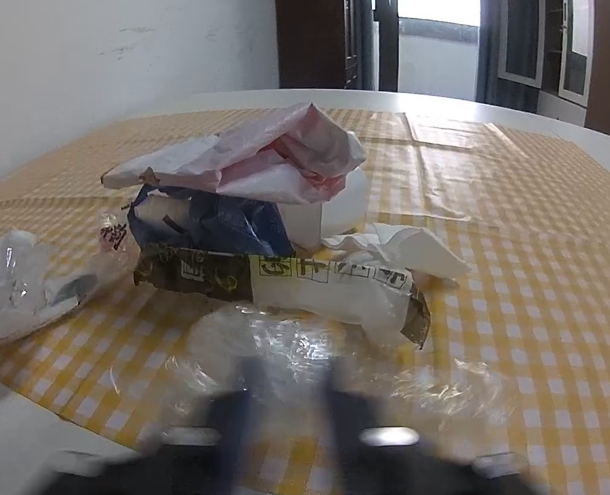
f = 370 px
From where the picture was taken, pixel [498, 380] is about 0.18 metres away.
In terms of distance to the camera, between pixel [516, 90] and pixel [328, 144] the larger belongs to pixel [516, 90].
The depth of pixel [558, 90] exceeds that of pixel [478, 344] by 1.91 metres.
